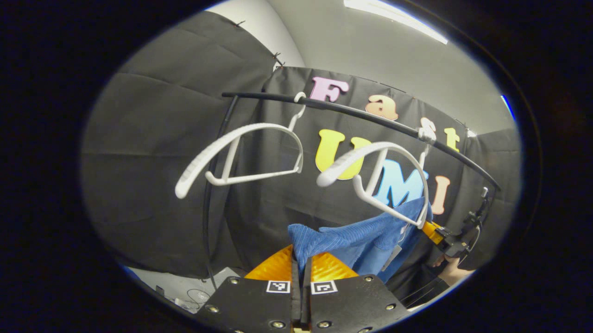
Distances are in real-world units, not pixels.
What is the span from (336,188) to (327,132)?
0.40 meters

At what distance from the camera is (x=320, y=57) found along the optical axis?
1.85 meters

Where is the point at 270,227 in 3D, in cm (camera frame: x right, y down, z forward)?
(-16.9, 44.2, 89.5)

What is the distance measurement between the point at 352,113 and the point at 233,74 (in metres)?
0.91

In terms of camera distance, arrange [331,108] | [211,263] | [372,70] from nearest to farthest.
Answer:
1. [331,108]
2. [211,263]
3. [372,70]

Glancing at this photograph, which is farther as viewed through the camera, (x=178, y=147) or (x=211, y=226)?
(x=211, y=226)

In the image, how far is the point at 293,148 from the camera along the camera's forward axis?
0.94 metres

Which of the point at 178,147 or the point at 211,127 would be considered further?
the point at 211,127

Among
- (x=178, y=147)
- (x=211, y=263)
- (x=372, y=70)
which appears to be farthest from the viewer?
(x=372, y=70)

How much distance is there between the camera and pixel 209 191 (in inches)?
14.73

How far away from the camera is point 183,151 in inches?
23.68

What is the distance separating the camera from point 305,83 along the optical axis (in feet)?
3.16

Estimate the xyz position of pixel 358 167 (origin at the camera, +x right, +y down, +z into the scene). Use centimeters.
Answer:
(38.0, -0.4, 85.4)

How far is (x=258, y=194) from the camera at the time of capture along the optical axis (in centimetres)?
93.8

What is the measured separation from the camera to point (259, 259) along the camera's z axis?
92.6 centimetres

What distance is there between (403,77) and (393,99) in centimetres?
166.3

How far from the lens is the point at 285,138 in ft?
3.12

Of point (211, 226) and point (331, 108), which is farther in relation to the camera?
point (211, 226)

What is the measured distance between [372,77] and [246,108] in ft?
8.02

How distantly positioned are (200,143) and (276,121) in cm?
52.7

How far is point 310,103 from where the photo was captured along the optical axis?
26.3 cm

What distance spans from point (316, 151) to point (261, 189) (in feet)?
1.47

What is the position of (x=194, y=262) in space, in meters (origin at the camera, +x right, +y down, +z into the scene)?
(-0.782, 0.816, 0.695)
